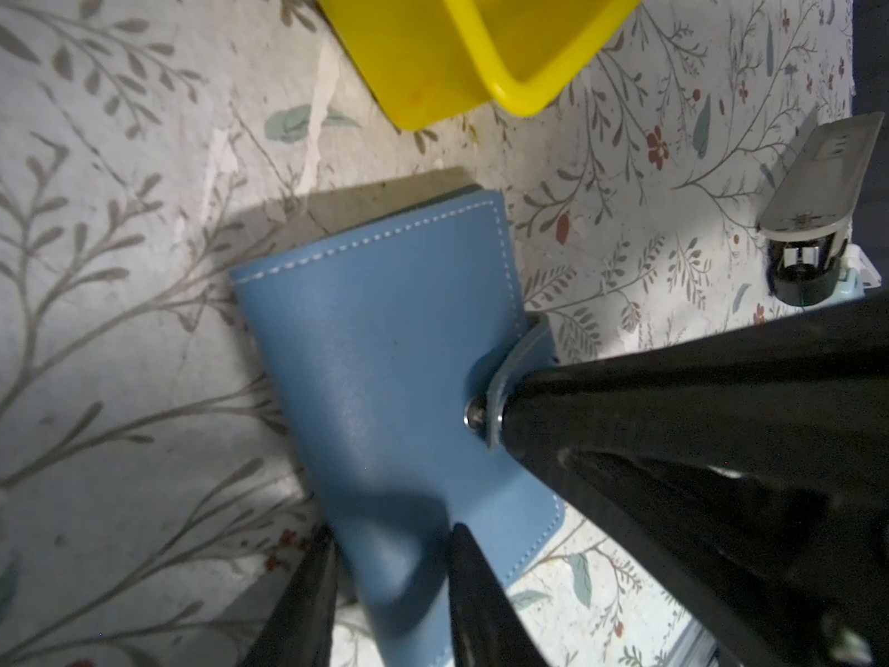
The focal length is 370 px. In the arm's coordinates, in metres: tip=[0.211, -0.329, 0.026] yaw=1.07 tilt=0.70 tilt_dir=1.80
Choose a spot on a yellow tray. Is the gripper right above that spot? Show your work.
Yellow tray: pixel (441, 56)
Where the gripper would land: (390, 545)
Error right in the picture ~ -0.003 m
Error up in the picture ~ 0.100 m
Picture right, in the arm's axes = (cos(yaw), sin(yaw)) = (cos(1.07), sin(1.07)) = (0.480, 0.877)
Picture up, in the arm's axes = (-sin(yaw), cos(yaw)) = (-0.877, 0.480)
Move = error right * picture right + error up * picture up = -0.003 * (0.480, 0.877) + 0.100 * (-0.877, 0.480) = (-0.089, 0.045) m
Goal = tip + move = (0.211, -0.329) + (-0.089, 0.045) = (0.122, -0.284) m
Length of the move = sqrt((-0.089)**2 + 0.045**2) = 0.100 m
Lined up (within 0.02 m)? 0.100 >= 0.02, so no
